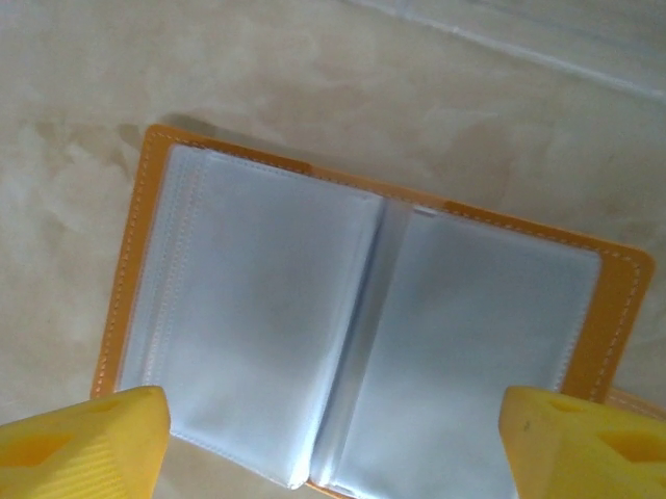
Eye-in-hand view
depth of the small orange bifold card holder seen at column 261, row 313: 0.129 metres
pixel column 262, row 405 depth (from camera): 0.131 metres
lens-to-pixel column 194, row 260 distance: 0.132 metres
distance camera to pixel column 135, row 274: 0.142 metres
